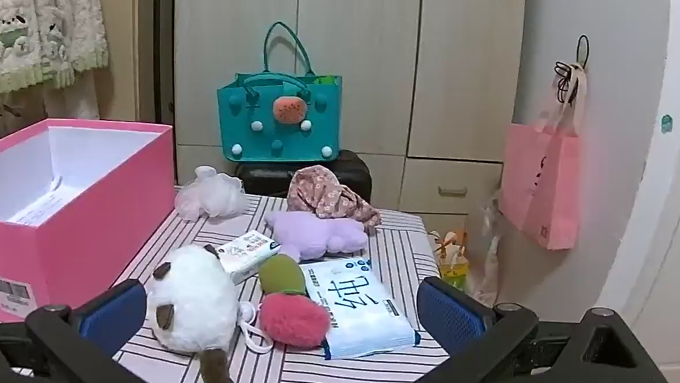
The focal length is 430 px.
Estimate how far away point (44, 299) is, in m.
0.284
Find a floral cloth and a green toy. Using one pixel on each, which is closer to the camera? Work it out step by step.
Floral cloth: at (332, 200), depth ≈ 46.2 cm
Green toy: at (283, 275), depth ≈ 37.3 cm
Comparison: 37.3 < 46.2
Closer: green toy
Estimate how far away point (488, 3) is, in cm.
106.1
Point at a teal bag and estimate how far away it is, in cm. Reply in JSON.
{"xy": [281, 122], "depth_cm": 100.8}
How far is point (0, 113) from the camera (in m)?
1.294
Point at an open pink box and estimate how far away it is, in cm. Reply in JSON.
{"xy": [56, 243], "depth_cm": 28.6}
